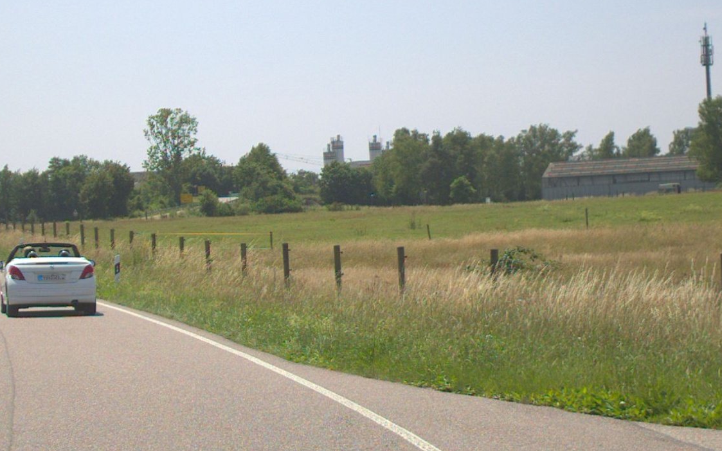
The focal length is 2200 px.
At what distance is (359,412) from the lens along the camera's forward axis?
60.9 ft

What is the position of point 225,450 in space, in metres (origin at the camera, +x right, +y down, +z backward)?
(-0.96, 1.58, -15.59)

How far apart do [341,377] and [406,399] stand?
9.71 ft

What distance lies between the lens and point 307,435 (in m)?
16.7

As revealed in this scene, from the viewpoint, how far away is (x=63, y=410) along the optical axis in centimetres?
1908

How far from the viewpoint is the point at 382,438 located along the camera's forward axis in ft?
53.3

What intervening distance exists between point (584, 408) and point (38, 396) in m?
5.45

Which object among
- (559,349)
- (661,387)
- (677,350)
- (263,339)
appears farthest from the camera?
(263,339)

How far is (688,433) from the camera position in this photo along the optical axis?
1702 centimetres

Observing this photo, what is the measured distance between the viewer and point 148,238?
233 feet

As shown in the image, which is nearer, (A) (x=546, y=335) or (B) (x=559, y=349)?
(B) (x=559, y=349)

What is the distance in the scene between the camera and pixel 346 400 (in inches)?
781

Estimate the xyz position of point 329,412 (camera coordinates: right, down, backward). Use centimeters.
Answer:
(-27, 157, -1855)

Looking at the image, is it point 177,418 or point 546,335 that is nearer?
point 177,418

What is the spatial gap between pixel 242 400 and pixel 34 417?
7.44ft

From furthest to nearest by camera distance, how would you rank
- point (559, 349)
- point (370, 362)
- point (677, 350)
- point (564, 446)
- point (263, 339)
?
point (263, 339)
point (370, 362)
point (559, 349)
point (677, 350)
point (564, 446)

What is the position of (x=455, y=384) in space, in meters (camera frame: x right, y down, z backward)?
(0.91, 1.53, -21.37)

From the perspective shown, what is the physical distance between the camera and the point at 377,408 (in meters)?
18.9

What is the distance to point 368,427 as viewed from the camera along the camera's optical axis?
17.2 meters

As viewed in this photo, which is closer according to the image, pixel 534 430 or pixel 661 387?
pixel 534 430

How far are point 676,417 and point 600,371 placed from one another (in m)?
1.90

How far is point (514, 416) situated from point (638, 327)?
4.22 metres

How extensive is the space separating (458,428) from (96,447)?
2.91 meters
